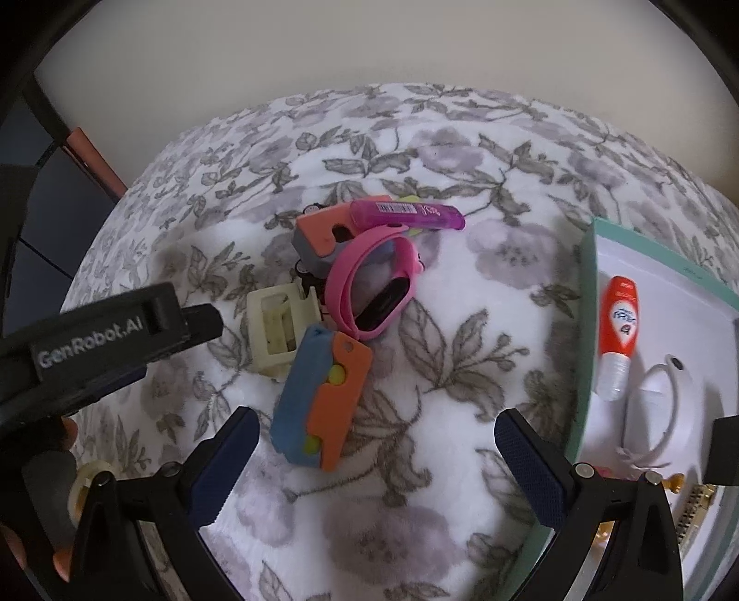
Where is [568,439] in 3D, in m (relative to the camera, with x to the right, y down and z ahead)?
(0.099, 0.058, 0.112)

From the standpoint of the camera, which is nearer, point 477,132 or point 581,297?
point 581,297

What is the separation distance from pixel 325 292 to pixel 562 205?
0.647ft

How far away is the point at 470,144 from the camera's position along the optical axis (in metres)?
0.21

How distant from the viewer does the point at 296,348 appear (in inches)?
6.02

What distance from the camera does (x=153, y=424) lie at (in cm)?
17.9

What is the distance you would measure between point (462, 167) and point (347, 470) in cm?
24.3

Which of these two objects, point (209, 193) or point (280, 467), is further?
point (209, 193)

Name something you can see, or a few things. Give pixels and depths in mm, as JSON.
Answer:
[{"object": "blue-and-orange toy", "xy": [319, 398], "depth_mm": 132}, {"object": "tray", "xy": [584, 324], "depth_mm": 134}, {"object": "floral blanket", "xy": [462, 370], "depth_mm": 152}]

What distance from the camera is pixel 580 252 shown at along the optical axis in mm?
158

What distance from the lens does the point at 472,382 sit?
5.84 inches

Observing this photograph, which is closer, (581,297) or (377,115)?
(581,297)

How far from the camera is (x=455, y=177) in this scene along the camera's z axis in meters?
0.21

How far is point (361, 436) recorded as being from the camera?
0.15 metres

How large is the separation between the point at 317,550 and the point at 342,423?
0.278ft

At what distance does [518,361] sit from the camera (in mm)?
147

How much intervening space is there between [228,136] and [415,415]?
50.0 centimetres

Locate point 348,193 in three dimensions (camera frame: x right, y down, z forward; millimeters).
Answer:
(-21, -107, 214)
